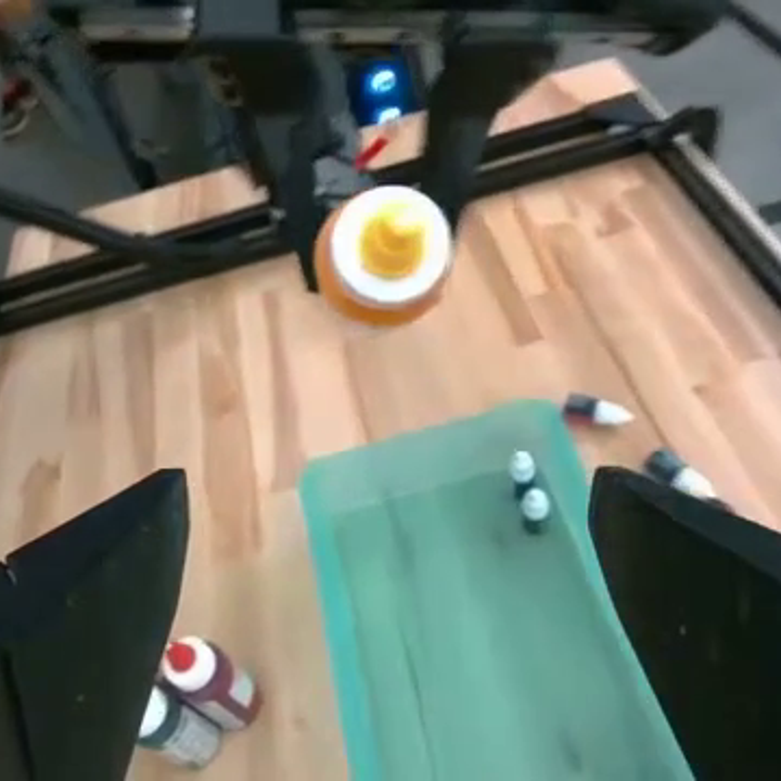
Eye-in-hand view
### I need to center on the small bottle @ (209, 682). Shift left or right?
left

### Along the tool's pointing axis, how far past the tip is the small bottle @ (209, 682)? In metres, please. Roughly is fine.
0.22

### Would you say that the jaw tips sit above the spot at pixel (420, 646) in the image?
yes

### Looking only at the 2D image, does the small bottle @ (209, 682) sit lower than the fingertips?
yes

